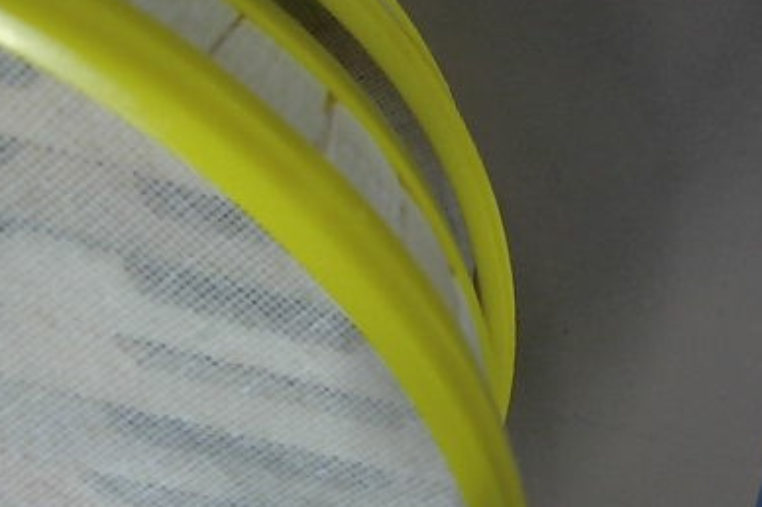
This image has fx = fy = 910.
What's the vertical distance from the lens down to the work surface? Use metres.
0.230 meters

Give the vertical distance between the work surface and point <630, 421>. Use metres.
0.000 meters

